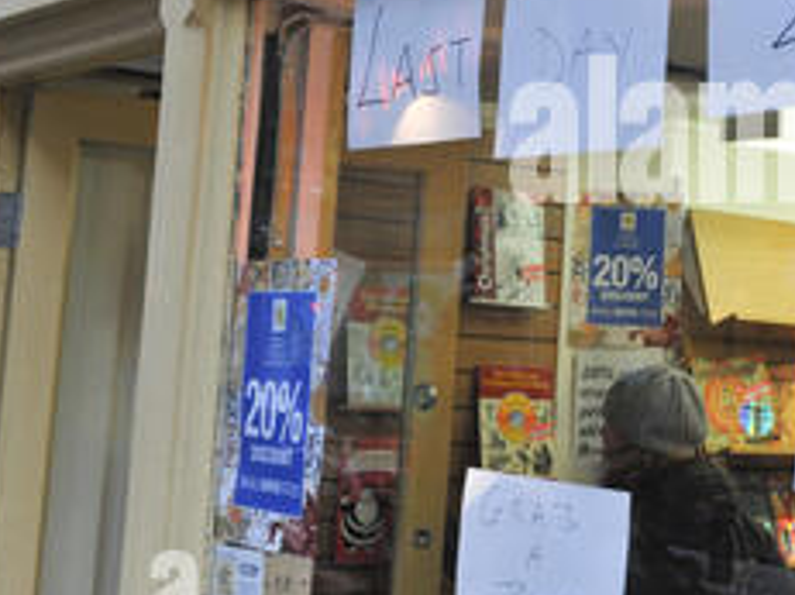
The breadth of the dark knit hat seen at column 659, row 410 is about 0.20 m.
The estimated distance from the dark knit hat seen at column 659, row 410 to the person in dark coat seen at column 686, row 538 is 0.26 m.
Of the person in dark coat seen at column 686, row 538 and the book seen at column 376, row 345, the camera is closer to the person in dark coat.
